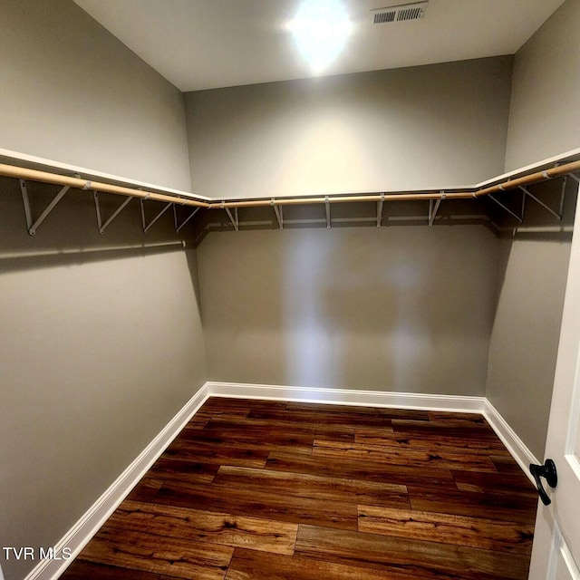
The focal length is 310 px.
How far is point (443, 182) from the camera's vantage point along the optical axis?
214cm

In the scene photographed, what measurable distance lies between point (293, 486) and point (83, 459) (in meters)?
1.10

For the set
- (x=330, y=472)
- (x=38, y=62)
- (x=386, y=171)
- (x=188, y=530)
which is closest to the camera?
(x=38, y=62)

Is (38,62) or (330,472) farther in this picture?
(330,472)

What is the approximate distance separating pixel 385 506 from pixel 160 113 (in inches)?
108

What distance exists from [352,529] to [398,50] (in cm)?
268

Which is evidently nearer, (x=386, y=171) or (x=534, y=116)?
(x=534, y=116)

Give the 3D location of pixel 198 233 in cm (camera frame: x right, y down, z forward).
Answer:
(-76, -47, 254)

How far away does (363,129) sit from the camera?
218 centimetres

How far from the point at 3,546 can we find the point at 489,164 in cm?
315

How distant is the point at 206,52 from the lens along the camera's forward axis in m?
1.84

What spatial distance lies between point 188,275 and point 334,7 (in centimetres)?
187

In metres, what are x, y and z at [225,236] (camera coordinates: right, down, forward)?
(-0.53, -0.43, 2.50)

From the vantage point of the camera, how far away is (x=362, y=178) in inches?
88.0

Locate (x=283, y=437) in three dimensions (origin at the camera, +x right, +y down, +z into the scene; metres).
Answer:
(-0.05, 1.06, 2.21)

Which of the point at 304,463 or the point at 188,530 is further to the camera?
the point at 304,463

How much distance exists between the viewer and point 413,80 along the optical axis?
2074mm

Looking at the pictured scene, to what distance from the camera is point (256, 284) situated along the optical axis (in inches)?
99.9

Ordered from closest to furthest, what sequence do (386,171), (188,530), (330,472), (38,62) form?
(38,62) < (188,530) < (330,472) < (386,171)

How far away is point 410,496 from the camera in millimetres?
1688

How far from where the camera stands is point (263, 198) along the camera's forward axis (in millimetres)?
2176

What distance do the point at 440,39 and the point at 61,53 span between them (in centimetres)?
197

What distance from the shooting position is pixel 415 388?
8.16 feet
